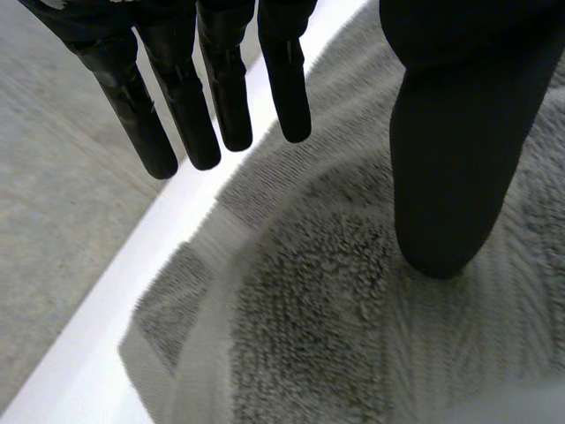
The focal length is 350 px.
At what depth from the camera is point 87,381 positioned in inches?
12.52

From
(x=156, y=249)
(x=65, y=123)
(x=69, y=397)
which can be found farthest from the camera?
(x=65, y=123)

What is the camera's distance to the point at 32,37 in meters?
0.449

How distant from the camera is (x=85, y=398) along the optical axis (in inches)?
11.84

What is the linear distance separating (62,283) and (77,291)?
21 millimetres

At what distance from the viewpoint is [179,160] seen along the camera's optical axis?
0.572m

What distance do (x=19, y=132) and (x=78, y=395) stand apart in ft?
1.083

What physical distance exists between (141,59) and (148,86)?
41 mm

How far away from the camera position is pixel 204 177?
0.455 metres

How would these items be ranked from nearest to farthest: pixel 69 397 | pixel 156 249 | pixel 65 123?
pixel 69 397 → pixel 156 249 → pixel 65 123

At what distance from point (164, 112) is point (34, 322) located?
1.140ft

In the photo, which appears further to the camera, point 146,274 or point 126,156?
point 126,156

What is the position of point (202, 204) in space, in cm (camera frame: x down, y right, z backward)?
(-1.2, -9.3, -40.1)

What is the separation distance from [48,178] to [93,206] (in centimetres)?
6.4

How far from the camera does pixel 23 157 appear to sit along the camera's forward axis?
0.437 metres

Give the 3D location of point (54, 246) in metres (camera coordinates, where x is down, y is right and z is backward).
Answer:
(0.041, -0.302, -0.453)

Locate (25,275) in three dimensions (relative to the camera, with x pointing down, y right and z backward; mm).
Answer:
(76, -325, -431)

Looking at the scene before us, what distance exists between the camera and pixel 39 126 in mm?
449

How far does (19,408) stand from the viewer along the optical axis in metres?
0.387

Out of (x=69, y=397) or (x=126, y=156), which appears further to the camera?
(x=126, y=156)

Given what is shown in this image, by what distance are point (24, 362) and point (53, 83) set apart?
0.362m

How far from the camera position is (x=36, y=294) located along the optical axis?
438 mm
